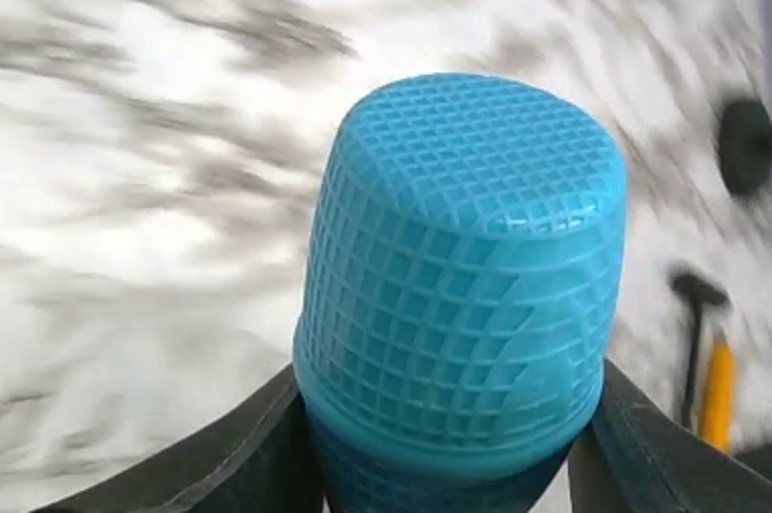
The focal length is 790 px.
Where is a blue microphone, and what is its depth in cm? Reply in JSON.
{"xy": [467, 245], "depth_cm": 9.0}
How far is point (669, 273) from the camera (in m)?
0.66
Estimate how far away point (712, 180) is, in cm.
72.7
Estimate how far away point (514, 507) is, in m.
0.12
